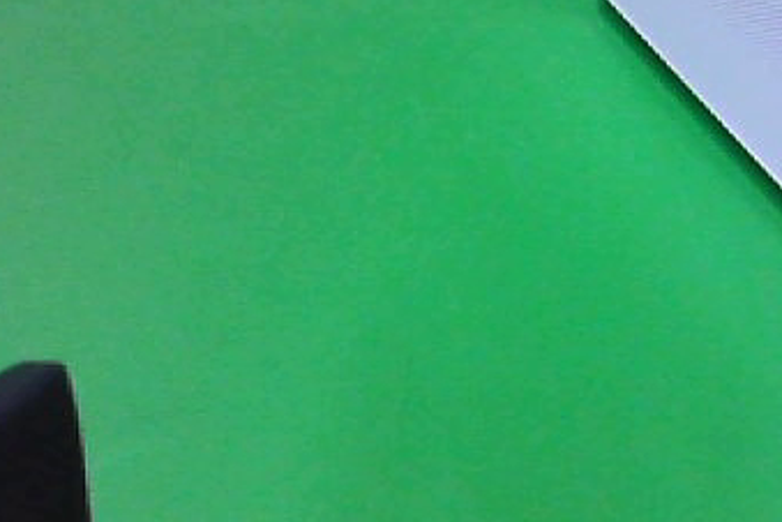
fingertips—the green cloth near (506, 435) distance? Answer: approx. 0.295 m
